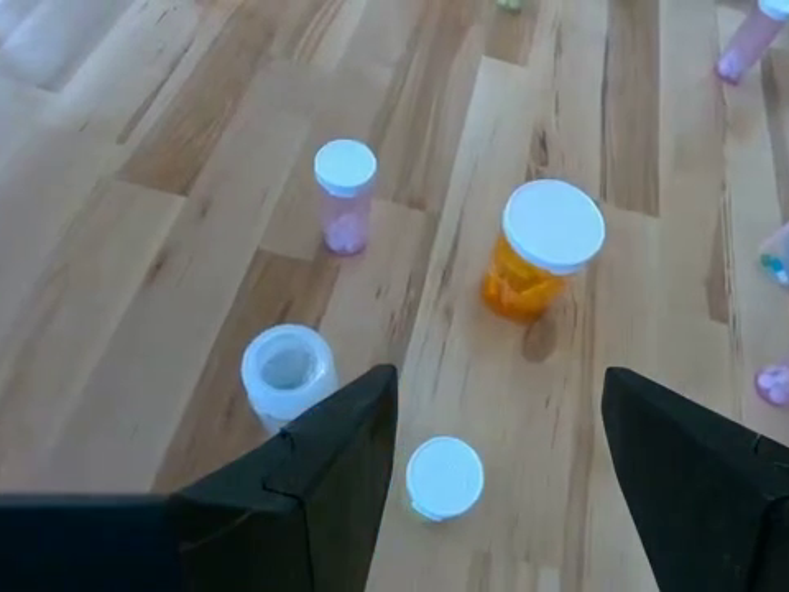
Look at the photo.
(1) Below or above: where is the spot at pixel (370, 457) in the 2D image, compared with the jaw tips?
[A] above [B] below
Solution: B
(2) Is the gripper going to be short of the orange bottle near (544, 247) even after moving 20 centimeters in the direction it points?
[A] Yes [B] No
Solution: B
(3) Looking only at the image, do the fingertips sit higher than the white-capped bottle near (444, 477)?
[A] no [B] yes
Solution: B
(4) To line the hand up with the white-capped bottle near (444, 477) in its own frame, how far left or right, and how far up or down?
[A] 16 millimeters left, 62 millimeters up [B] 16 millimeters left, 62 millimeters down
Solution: B
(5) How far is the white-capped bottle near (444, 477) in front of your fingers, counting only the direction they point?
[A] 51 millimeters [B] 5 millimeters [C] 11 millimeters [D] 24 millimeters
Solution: A
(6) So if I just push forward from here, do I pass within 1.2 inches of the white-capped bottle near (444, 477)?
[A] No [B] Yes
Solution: A
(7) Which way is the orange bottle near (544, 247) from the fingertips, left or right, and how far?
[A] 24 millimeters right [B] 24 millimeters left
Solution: A
